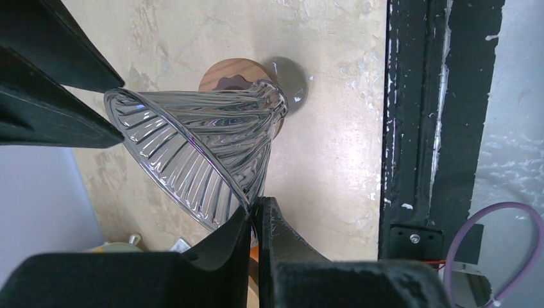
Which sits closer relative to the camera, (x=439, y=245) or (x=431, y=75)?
(x=431, y=75)

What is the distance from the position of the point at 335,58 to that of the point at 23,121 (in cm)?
33.7

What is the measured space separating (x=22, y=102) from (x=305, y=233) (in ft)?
1.45

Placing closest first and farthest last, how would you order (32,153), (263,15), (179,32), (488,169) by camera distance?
1. (488,169)
2. (263,15)
3. (179,32)
4. (32,153)

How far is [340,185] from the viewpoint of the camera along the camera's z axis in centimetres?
43.2

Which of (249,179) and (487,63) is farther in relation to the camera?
(487,63)

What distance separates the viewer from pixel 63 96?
11.4cm

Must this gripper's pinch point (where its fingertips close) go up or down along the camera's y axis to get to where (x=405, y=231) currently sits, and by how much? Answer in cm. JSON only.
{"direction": "down", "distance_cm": 8.6}

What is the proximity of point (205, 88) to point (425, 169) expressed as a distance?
302 mm

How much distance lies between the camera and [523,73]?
0.30 metres

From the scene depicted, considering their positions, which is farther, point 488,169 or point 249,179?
point 488,169

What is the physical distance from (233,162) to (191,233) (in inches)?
20.56

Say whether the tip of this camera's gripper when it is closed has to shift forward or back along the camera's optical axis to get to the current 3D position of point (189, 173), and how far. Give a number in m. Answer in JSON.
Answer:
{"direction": "forward", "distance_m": 0.040}

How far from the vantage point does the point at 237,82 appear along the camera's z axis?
0.28 meters

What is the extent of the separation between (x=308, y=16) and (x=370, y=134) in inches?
7.10

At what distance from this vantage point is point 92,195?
0.70m

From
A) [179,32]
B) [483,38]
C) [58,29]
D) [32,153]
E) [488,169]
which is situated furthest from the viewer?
[32,153]

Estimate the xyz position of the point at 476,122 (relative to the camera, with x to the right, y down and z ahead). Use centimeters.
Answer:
(24.1, -4.1, 32.8)

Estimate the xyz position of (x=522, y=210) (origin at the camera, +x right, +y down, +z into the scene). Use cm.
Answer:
(31.0, 6.7, 34.3)

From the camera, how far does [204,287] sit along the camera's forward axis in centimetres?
4.7

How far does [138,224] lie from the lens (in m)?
0.66

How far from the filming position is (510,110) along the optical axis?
31.2 centimetres

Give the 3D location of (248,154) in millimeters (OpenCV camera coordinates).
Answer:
(-15, -1, 146)

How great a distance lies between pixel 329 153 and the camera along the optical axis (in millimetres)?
421

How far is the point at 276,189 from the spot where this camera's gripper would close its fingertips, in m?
0.33

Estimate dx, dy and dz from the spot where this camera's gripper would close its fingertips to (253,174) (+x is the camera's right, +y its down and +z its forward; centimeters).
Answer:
(-0.4, -1.6, -0.4)

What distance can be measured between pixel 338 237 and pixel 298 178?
0.12 meters
